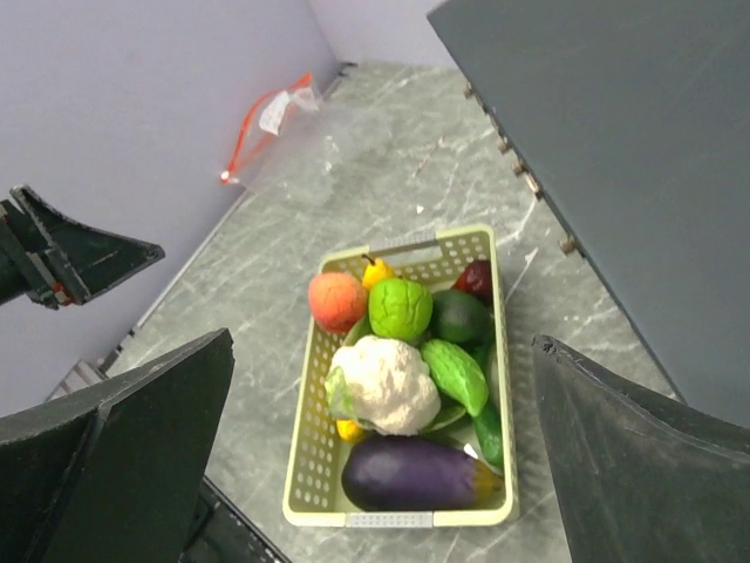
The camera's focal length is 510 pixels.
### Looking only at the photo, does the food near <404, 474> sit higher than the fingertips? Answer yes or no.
No.

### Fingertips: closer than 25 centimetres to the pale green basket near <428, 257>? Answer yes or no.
No.

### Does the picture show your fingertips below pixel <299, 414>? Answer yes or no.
No.

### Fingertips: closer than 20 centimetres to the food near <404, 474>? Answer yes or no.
No.

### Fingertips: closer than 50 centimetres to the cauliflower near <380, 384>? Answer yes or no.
Yes.

